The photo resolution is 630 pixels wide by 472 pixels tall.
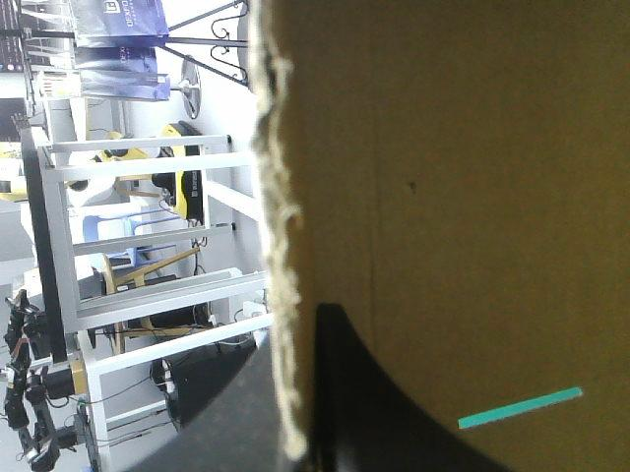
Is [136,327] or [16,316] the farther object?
[136,327]

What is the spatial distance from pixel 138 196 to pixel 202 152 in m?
1.453

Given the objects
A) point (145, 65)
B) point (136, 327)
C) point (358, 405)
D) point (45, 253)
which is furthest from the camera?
point (136, 327)

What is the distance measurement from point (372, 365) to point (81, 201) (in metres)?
4.149

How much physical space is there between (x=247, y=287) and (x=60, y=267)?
75.4 centimetres

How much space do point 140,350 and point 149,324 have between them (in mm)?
1417

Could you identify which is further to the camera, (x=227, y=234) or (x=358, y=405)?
(x=227, y=234)

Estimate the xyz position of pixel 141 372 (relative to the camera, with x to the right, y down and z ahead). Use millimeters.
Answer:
(-795, 753, 2298)

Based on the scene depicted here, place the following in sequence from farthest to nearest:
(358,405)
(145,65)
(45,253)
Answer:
(145,65) → (45,253) → (358,405)

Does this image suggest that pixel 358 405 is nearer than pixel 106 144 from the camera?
Yes

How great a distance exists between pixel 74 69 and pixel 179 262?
197.6 centimetres

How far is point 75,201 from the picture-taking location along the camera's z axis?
12.448ft

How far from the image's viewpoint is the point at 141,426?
2.369 m

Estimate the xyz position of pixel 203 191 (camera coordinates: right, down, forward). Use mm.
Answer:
(-692, -132, 3125)

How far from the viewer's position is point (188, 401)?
2138 millimetres

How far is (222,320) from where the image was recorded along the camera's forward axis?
125.15 inches

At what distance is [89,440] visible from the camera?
6.321 ft

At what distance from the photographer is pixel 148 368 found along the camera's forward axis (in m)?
2.319

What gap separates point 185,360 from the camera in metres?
2.160

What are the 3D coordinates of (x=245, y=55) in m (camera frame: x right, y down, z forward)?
(-0.340, -0.813, 2.534)

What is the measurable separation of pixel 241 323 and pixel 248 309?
44.0 centimetres

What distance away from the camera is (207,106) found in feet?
11.098

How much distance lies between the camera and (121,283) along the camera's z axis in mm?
3405
